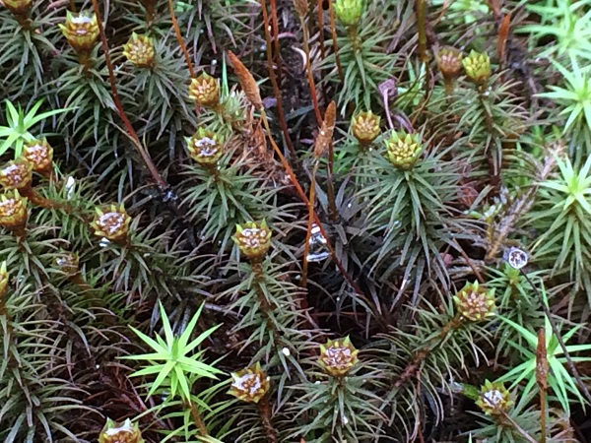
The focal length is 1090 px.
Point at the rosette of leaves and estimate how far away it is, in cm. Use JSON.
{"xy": [410, 213], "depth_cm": 16.1}
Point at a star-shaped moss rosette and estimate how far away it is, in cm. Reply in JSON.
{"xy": [111, 222], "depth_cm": 15.6}
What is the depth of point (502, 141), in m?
0.18
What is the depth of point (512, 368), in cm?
16.6
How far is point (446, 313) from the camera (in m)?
0.16
